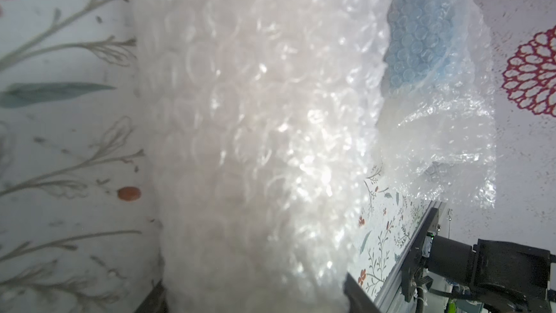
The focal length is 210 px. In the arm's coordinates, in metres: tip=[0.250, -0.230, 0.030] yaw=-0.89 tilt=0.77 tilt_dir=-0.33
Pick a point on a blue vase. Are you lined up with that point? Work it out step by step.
Blue vase: pixel (413, 36)
Going straight down, the gripper lands at: (236, 250)
Error right in the picture ≈ 0.172 m
Error up in the picture ≈ 0.134 m
Picture right, in the arm's axes = (cos(yaw), sin(yaw)) = (cos(-0.89), sin(-0.89)) = (0.629, -0.777)
Picture up, in the arm's axes = (-sin(yaw), cos(yaw)) = (0.777, 0.629)
Move = error right × picture right + error up × picture up = 0.172 × (0.629, -0.777) + 0.134 × (0.777, 0.629) = (0.212, -0.049) m
Target = tip + move = (0.250, -0.230) + (0.212, -0.049) = (0.462, -0.279) m
Distance to move = √(0.212² + (-0.049)²) = 0.218 m
Lined up (within 0.02 m)? 0.218 ≥ 0.02, so no
